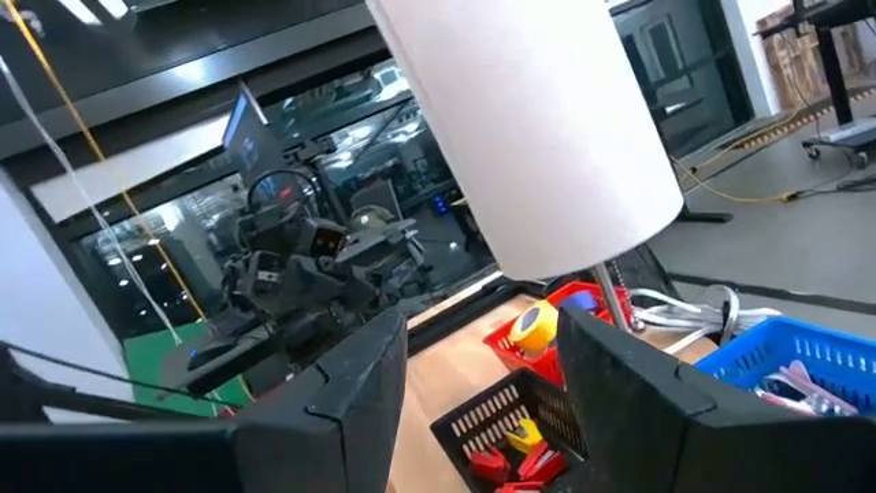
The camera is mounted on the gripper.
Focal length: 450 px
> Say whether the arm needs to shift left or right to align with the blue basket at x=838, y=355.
right
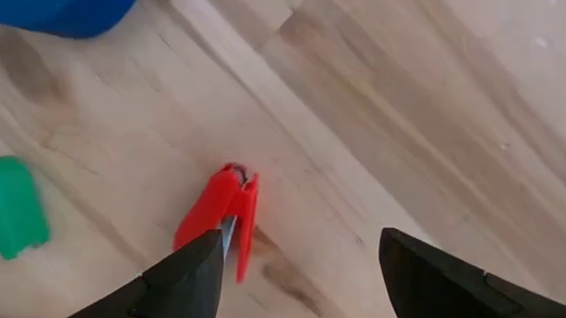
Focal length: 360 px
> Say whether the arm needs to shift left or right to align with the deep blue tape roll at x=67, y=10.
left
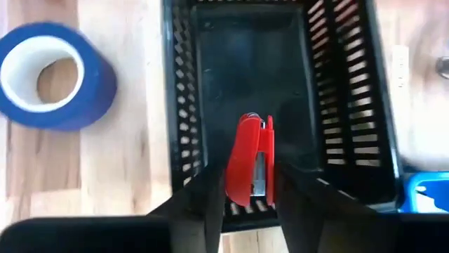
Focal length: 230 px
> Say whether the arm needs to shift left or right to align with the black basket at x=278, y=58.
right
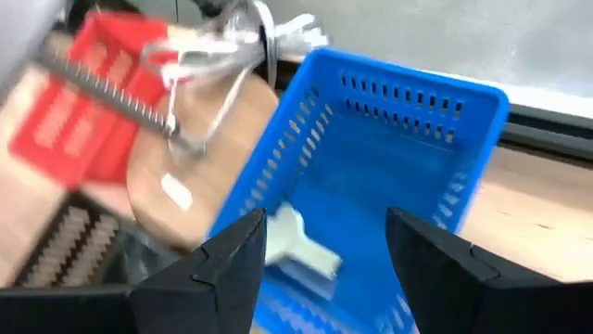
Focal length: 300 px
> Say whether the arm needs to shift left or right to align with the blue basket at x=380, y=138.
right
